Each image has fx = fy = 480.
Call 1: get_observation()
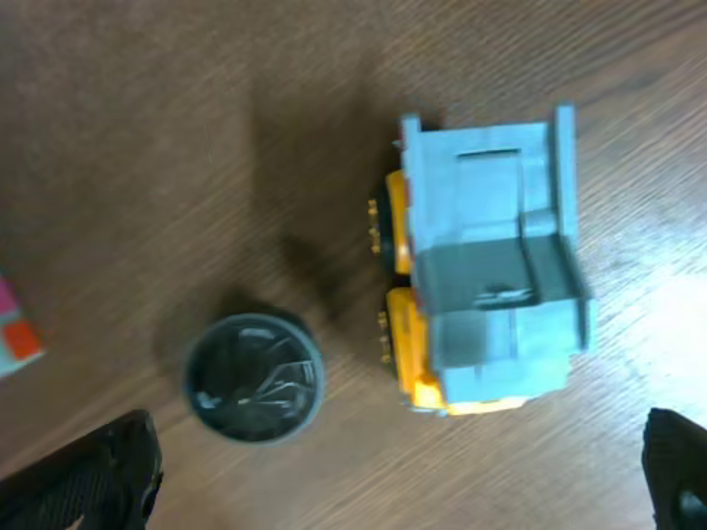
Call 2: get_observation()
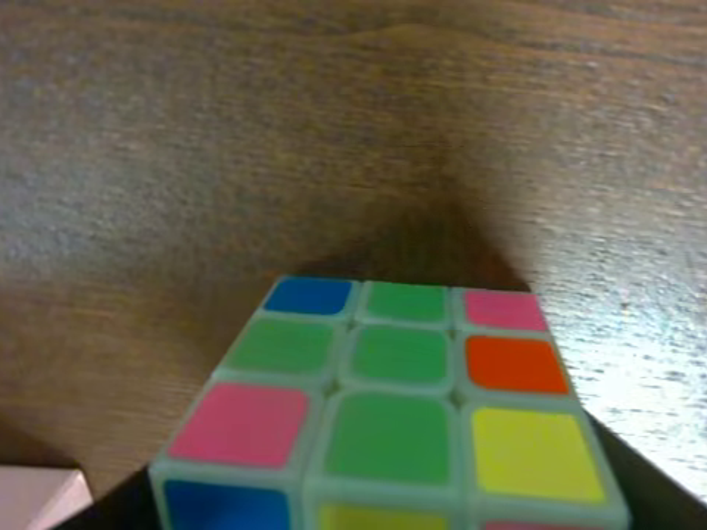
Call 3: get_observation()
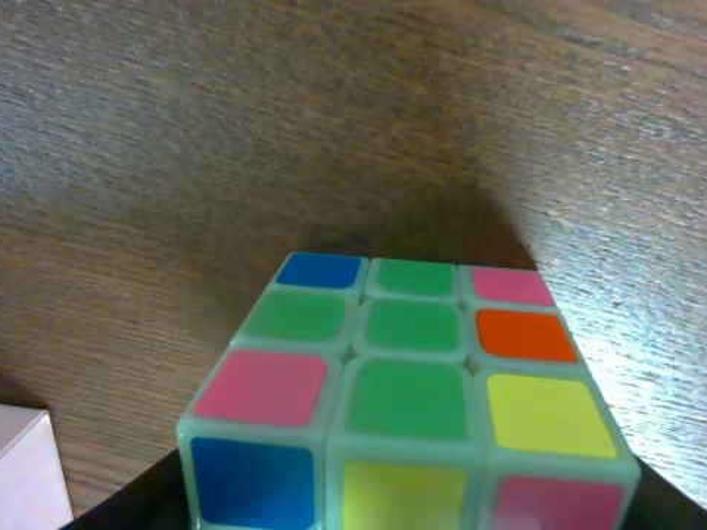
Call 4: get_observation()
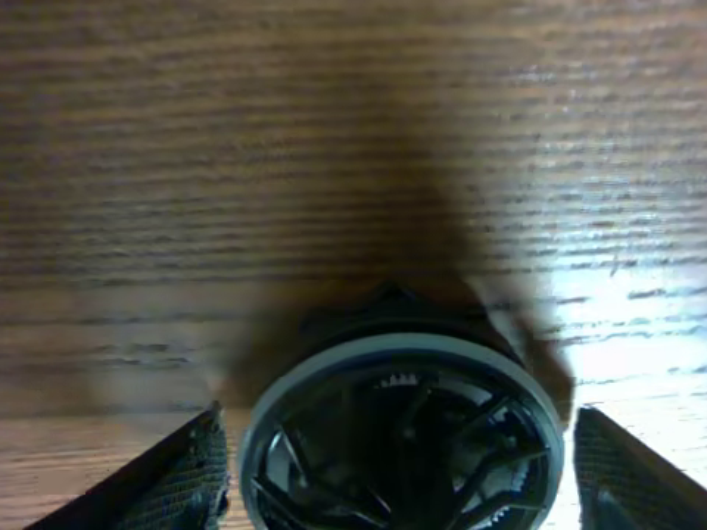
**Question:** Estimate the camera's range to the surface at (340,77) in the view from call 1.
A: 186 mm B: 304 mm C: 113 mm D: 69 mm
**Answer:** A

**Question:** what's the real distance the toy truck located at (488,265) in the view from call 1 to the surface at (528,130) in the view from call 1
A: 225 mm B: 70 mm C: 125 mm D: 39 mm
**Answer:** D

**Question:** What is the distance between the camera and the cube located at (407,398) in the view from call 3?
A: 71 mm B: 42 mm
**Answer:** A

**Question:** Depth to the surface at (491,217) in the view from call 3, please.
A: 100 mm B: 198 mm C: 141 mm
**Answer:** A

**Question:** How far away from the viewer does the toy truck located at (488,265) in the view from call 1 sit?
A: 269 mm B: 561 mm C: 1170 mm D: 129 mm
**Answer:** D

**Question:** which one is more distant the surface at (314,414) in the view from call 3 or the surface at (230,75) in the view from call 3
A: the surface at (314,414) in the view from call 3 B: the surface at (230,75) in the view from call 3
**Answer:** B

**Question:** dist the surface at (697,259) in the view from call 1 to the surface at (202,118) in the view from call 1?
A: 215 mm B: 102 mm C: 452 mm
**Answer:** A

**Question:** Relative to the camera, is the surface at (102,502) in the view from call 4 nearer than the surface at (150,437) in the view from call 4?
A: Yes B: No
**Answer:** A

